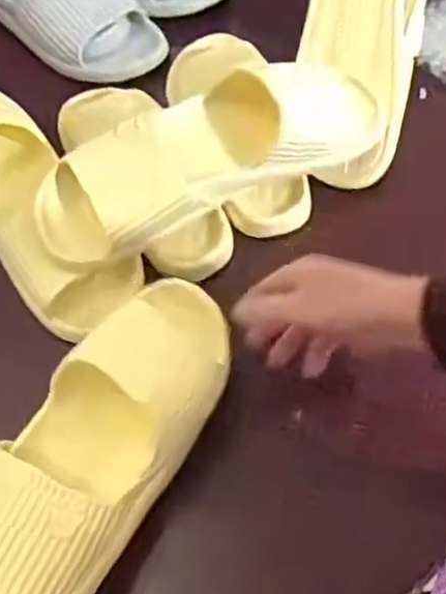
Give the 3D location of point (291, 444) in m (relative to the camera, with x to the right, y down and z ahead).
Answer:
(0.055, 0.119, 0.587)

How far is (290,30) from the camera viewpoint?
861 millimetres

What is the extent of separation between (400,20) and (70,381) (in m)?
0.48

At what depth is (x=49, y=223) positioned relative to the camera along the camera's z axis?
0.60 meters

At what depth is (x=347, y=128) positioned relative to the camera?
62.3cm

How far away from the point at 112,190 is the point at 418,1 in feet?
1.24

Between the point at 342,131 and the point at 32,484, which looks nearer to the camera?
the point at 32,484

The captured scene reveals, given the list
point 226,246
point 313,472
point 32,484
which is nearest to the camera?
point 32,484

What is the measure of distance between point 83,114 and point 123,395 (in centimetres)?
31.9

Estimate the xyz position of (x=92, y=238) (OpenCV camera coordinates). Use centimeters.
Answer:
(-10.7, -4.8, 59.6)

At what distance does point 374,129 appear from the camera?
0.63 metres

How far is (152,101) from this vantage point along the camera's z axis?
0.70 m

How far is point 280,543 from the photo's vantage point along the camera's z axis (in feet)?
1.90

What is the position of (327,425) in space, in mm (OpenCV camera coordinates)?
(84, 104, 586)

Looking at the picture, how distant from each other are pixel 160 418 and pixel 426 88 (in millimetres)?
444

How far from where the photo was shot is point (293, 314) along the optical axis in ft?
1.63

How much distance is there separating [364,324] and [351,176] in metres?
0.21

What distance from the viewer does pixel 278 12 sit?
0.88 meters

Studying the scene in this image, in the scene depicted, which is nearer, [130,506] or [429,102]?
[130,506]

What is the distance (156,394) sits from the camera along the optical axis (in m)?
0.50

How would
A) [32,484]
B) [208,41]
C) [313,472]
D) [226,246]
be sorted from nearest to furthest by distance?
[32,484], [313,472], [226,246], [208,41]

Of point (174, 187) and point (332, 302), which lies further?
point (174, 187)

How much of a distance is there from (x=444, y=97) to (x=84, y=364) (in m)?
0.46
